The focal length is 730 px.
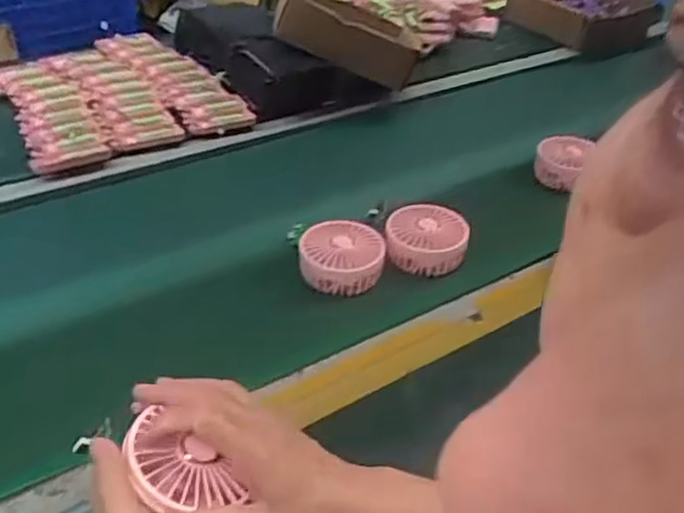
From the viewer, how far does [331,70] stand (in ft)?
3.526

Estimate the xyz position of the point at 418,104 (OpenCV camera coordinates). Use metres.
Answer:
(0.118, -0.235, 1.128)

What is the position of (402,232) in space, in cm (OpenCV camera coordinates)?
(6.3, -2.6, 76.8)

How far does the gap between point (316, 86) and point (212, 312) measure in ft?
1.520

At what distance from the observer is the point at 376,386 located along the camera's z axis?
63.8 centimetres

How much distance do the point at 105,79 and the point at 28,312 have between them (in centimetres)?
51.1

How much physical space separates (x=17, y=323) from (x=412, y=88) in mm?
692

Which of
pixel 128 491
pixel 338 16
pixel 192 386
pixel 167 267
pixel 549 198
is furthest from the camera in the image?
pixel 338 16

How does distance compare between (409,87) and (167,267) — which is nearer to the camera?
(167,267)

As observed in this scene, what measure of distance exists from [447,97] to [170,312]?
2.021ft

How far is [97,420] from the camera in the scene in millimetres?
746

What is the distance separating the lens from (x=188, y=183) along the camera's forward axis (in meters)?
0.936

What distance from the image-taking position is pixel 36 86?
1064 millimetres

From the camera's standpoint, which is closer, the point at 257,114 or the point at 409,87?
the point at 257,114

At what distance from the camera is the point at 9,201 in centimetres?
83.6

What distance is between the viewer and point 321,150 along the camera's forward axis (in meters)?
1.012

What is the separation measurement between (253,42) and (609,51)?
690 mm

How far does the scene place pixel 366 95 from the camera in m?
1.144

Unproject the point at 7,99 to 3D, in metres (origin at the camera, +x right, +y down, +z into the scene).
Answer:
(-0.479, -0.225, 1.044)

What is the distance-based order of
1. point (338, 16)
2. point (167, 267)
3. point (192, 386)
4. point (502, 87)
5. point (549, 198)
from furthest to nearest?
point (502, 87) → point (338, 16) → point (549, 198) → point (167, 267) → point (192, 386)

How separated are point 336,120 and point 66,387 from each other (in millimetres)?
522

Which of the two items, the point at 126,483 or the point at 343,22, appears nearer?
the point at 126,483

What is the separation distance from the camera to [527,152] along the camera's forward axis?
1.113m
